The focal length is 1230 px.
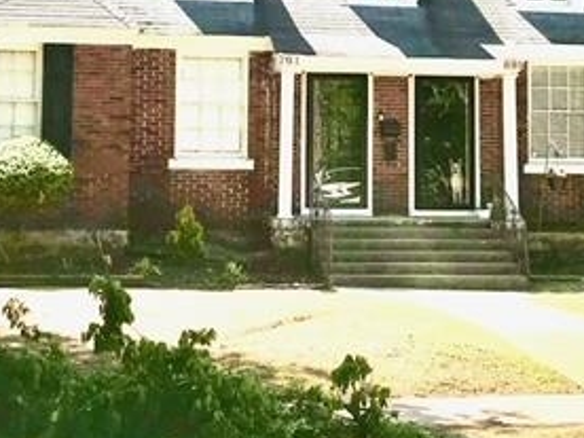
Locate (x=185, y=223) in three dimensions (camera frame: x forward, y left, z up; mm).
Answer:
(19432, 1675, -57)

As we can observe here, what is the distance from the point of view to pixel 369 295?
664 inches

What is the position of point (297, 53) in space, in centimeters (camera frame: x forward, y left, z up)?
(1968, -9, 266)

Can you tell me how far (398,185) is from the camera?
2079cm

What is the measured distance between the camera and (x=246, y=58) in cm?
2025

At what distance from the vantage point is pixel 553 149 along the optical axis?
21.1m

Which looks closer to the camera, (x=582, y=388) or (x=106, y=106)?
(x=582, y=388)

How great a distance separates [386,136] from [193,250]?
3874 mm

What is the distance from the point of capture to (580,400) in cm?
1008

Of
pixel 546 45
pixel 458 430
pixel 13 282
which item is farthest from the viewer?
pixel 546 45

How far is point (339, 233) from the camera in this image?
19.4 meters

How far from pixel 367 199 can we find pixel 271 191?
5.55 ft

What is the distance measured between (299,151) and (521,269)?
422 cm

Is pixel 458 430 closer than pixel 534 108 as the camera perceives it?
Yes

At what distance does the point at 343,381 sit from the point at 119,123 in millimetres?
11542

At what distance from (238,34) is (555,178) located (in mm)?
5923

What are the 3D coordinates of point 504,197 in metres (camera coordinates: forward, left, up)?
(20.15, -3.49, 0.35)

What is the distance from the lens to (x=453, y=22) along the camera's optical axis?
2124cm

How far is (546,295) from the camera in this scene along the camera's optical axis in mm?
17252

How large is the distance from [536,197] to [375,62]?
12.1 feet

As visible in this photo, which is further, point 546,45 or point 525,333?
point 546,45

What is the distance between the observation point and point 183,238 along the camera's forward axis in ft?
63.5

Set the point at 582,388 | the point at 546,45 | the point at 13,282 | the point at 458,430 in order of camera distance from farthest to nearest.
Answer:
the point at 546,45
the point at 13,282
the point at 582,388
the point at 458,430
